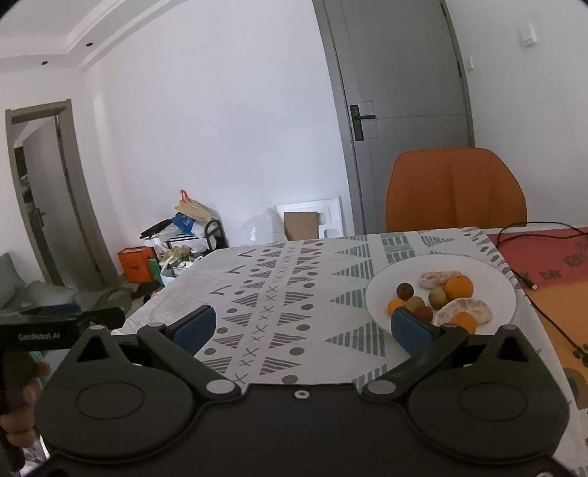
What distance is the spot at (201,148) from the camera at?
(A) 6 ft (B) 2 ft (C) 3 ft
(A)

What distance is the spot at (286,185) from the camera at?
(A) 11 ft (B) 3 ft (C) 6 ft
(C)

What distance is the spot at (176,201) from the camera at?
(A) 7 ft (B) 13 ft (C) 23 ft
(A)

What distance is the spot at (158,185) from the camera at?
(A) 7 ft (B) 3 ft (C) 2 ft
(A)

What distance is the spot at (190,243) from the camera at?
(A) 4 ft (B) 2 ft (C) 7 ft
(C)

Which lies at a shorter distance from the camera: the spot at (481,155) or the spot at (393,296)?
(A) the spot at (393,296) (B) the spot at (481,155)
(A)

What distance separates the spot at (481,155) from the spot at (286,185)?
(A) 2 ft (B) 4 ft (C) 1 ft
(B)

